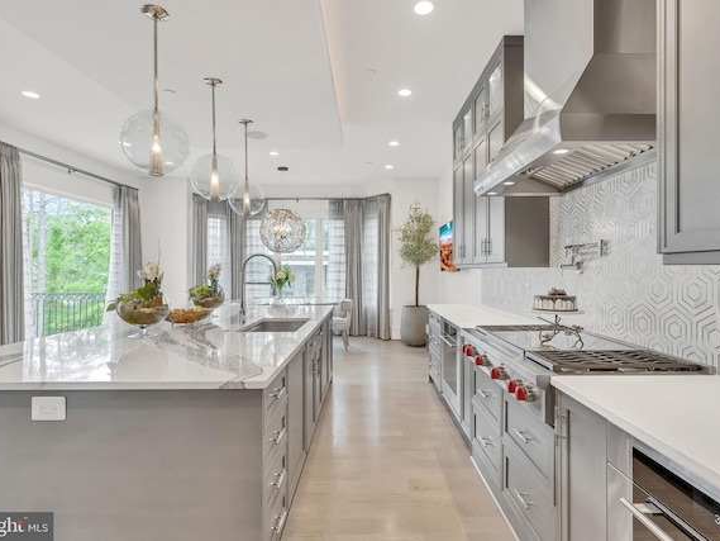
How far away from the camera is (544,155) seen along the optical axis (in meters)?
1.81

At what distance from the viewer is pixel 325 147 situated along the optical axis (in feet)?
17.0

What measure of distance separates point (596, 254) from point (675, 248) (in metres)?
1.33

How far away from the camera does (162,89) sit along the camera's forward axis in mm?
3322

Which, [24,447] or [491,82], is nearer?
[24,447]

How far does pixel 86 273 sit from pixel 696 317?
7528mm

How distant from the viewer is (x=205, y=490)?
1577mm

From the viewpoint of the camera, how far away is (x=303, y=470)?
2.72m

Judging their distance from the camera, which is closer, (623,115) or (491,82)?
(623,115)

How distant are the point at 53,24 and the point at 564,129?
279 cm

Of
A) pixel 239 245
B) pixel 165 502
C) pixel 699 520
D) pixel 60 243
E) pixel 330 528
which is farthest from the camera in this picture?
pixel 239 245

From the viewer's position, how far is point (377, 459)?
2892mm

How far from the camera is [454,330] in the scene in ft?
11.3

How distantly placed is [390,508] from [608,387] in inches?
58.0

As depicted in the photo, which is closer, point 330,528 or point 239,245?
point 330,528

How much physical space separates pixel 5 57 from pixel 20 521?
3397 millimetres

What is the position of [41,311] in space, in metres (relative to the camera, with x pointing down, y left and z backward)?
(0.56, 4.39, -5.82)

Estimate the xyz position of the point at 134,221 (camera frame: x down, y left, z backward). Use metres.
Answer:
(-0.85, 3.88, -7.24)

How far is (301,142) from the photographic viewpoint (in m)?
4.85

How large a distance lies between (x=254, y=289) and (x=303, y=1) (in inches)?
275

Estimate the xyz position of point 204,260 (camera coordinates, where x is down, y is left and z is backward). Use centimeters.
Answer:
(-19, 298, -803)

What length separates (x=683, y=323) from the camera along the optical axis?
1690mm

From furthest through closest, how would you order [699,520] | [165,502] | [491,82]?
[491,82], [165,502], [699,520]
